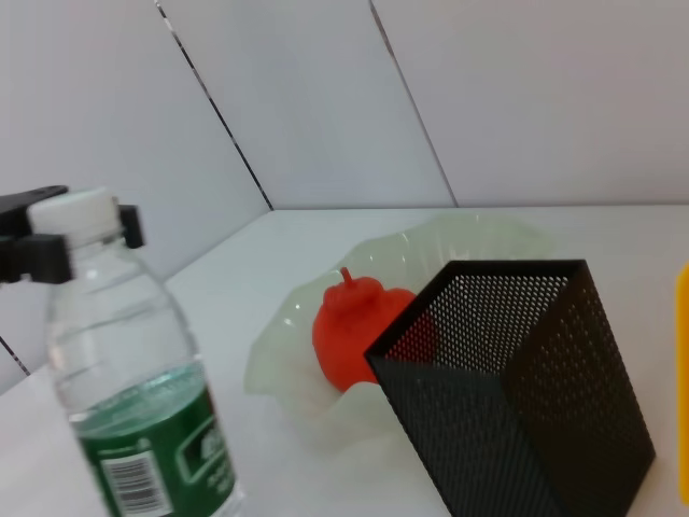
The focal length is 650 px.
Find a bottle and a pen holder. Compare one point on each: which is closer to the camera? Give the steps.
Bottle: pixel (123, 352), depth ≈ 30.2 cm
Pen holder: pixel (501, 372), depth ≈ 23.1 cm
Comparison: 23.1 < 30.2
Closer: pen holder
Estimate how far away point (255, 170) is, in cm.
97.6
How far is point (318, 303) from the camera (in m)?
0.507
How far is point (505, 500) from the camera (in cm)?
27.6
